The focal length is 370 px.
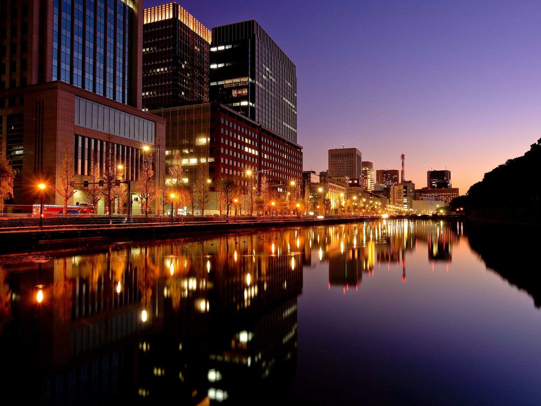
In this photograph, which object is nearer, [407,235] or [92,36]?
[407,235]

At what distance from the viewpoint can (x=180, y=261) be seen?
18.6 metres

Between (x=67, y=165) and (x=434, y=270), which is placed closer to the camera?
(x=434, y=270)

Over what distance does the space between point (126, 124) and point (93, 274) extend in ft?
236

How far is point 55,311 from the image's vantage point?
917cm

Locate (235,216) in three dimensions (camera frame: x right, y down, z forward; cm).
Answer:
(-664, 255, 6995)

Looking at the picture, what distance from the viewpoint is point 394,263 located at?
19.1 m

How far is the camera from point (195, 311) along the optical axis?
9058 millimetres

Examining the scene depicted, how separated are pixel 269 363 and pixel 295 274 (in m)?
8.91

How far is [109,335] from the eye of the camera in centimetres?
735

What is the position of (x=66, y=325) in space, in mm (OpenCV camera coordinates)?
(-4351, 2629, 8022)

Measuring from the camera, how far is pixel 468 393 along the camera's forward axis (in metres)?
5.02

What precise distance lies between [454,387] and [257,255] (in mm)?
16832

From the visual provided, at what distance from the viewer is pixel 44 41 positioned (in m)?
69.4

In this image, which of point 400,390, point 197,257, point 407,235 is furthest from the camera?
point 407,235

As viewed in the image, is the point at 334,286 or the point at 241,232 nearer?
the point at 334,286

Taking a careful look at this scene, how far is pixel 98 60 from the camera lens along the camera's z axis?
7993 centimetres

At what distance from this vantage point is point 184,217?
173ft

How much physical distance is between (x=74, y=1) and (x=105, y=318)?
86442mm

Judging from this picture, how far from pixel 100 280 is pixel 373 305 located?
955 cm

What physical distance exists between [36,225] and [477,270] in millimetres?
32798

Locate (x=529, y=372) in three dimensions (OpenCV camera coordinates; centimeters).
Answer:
(406, 265, 569)

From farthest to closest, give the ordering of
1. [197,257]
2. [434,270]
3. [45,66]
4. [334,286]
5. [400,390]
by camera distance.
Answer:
1. [45,66]
2. [197,257]
3. [434,270]
4. [334,286]
5. [400,390]
